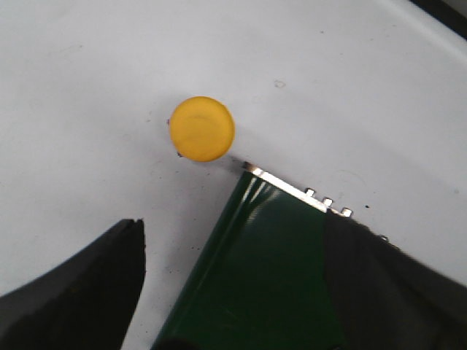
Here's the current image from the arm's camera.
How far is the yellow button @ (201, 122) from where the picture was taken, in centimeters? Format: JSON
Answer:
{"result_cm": 20.9}
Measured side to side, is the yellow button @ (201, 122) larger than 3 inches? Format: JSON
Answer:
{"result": false}
